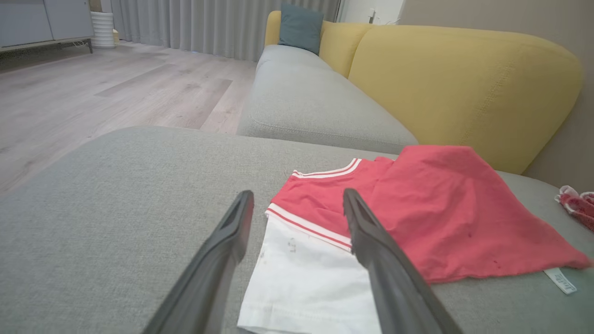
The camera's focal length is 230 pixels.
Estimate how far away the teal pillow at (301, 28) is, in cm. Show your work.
Actual size ≈ 43.1 cm
Edges: (281, 23), (320, 33)
Size in pixels = √((320 − 281)² + (33 − 23)²) = 40 px
Depth = focal length × actual size / size in pixels = 230 × 43.1 / 40 = 247.8 cm
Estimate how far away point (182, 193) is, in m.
0.263
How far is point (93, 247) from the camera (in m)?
0.194
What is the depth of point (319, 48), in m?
2.489
